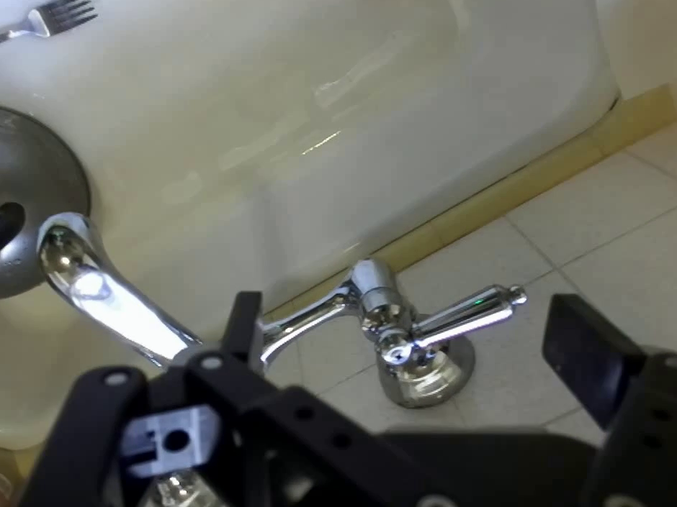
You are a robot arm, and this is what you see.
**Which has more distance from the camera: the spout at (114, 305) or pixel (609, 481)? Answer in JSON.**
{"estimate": "spout at (114, 305)"}

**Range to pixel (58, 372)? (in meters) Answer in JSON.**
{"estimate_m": 0.59}

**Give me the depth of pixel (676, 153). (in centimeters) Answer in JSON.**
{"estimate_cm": 43}

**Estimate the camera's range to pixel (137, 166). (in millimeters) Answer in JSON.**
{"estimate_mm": 578}

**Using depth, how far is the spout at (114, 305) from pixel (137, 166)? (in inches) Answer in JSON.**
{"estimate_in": 15}

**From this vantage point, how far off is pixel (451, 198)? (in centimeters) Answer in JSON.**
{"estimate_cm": 49}

